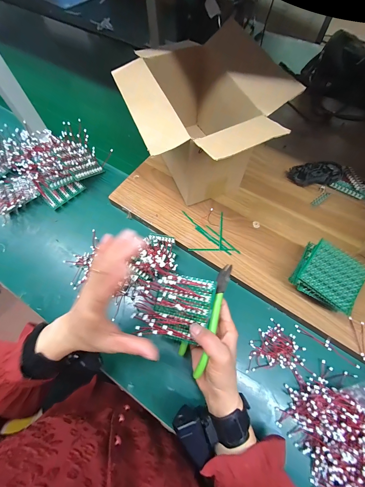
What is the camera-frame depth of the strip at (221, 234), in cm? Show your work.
Opposite edges: (221, 212), (220, 250)
True span across the view ≈ 7.8 cm
Span in pixels = √((221 − 220)² + (250 − 212)²) = 38 px
Focal length ≈ 220 px
Depth = focal length × true span / span in pixels = 220 × 7.8 / 38 = 45.2 cm
